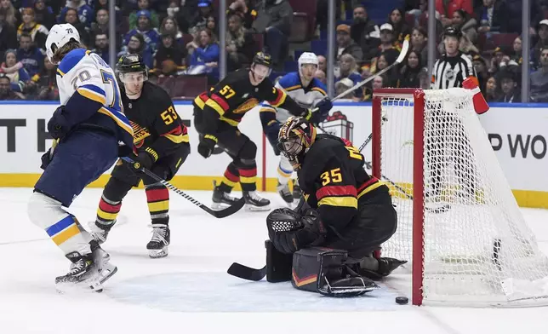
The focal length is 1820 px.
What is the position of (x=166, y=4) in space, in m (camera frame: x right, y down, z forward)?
(-1.01, -1.51, 17.02)

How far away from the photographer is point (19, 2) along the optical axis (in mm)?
17437

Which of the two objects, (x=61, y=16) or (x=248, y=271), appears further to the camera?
(x=61, y=16)

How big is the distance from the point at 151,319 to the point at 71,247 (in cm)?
85

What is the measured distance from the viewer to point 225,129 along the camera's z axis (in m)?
13.4

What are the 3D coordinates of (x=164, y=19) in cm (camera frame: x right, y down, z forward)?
(-102, -138, 1700)

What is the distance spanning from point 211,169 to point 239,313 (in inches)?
365

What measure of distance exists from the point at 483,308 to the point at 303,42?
9.80 meters

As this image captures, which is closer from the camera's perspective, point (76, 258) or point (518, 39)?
point (76, 258)

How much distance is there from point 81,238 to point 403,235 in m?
2.28

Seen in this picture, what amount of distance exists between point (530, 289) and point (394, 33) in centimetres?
873

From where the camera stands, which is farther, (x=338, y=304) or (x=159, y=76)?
(x=159, y=76)

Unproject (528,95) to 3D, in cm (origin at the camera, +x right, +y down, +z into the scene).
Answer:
(202, -56, 1446)

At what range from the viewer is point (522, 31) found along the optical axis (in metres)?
14.6

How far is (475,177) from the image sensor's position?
781 cm

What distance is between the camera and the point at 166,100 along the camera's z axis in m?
9.76

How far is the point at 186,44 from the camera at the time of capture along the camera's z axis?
1683cm

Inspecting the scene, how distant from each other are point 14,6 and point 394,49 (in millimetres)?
3866

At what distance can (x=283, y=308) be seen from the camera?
7141 millimetres

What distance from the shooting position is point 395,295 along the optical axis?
25.0ft

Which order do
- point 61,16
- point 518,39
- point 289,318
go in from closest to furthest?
point 289,318, point 518,39, point 61,16

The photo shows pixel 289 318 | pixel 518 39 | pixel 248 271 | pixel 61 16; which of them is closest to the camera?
pixel 289 318

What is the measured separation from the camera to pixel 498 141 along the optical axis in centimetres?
1412
